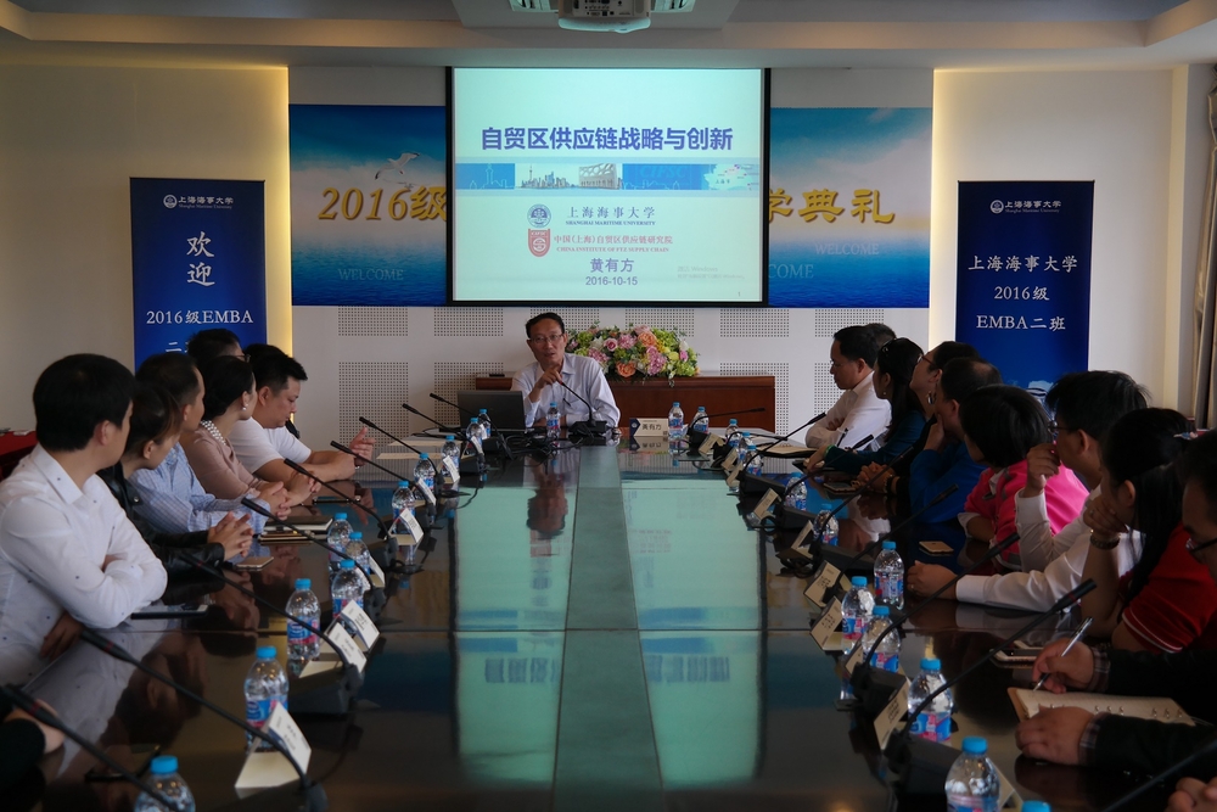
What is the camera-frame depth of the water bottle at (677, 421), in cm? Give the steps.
Edges: (675, 401), (677, 440)
Actual size parallel to the image plane ≈ 17.3 cm
Size in the image = √((677 − 675)² + (440 − 401)²) = 39 px
Focal length ≈ 1690 px
Distance = focal length × actual size / size in the image = 1690 × 17.3 / 39 = 749.7 cm
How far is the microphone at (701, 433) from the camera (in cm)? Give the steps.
Edges: (690, 447), (763, 407)
Actual size parallel to the image plane ≈ 34.1 cm
Size in the image = √((763 − 690)² + (447 − 407)²) = 83 px
Distance = focal length × actual size / size in the image = 1690 × 34.1 / 83 = 694.3 cm
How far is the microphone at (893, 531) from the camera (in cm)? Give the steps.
Edges: (840, 570), (957, 485)
Actual size parallel to the image plane ≈ 31.0 cm
Size in the image = √((957 − 840)² + (570 − 485)²) = 145 px
Distance = focal length × actual size / size in the image = 1690 × 31.0 / 145 = 361.3 cm
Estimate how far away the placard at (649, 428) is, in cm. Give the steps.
Edges: (636, 427), (668, 427)
Actual size parallel to the image plane ≈ 14.1 cm
Size in the image = 668 − 636 = 32 px
Distance = focal length × actual size / size in the image = 1690 × 14.1 / 32 = 744.7 cm
